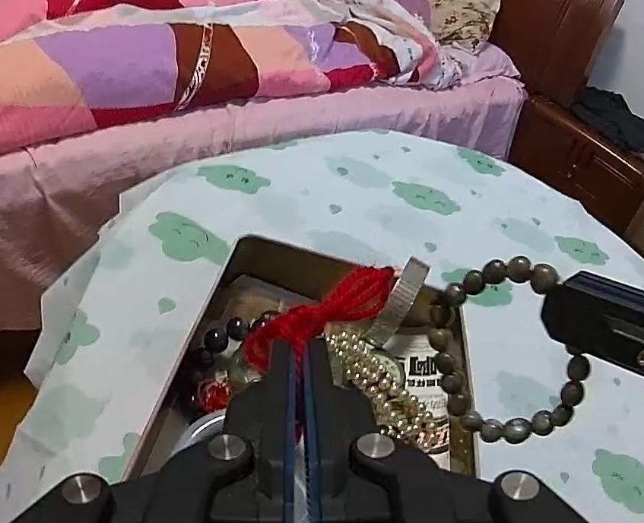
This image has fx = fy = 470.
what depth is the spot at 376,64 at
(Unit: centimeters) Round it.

I'd estimate 114 cm.

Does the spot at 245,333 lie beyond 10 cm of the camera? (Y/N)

Y

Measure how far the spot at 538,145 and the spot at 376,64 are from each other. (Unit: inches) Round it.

Best guess: 28 in.

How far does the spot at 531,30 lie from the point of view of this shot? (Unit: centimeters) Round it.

145 cm from the camera.

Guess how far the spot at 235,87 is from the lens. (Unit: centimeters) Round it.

Somewhere near 86 cm.

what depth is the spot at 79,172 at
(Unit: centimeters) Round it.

Maybe 66 cm.

